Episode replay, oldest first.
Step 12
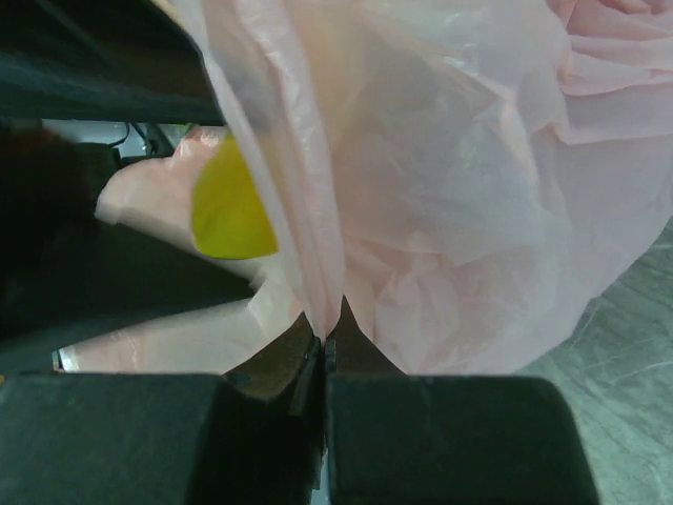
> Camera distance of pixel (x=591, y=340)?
20.9 centimetres
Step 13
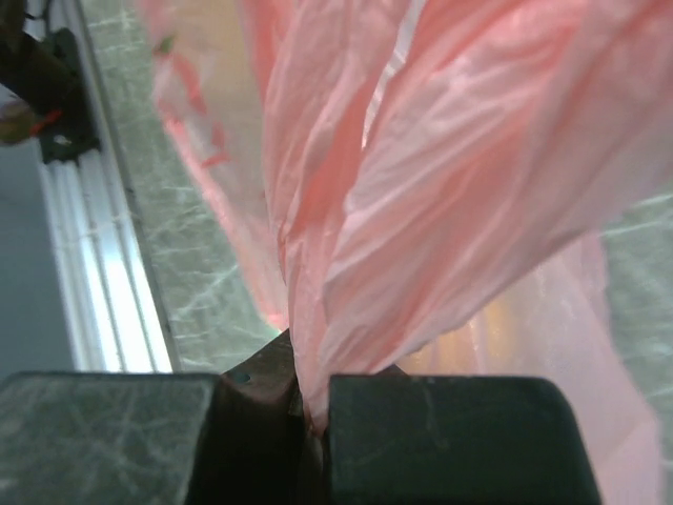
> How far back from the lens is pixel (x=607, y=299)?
31.7 centimetres
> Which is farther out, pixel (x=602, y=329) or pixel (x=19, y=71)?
pixel (x=19, y=71)
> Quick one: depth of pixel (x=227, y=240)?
39.8 centimetres
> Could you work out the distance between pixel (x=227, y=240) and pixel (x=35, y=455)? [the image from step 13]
37.9 centimetres
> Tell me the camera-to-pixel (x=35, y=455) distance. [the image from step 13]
3.0 centimetres
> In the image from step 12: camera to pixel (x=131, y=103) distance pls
8.6 centimetres
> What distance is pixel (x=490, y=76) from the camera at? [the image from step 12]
18.2 centimetres
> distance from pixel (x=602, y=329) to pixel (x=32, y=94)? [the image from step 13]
61.6 centimetres
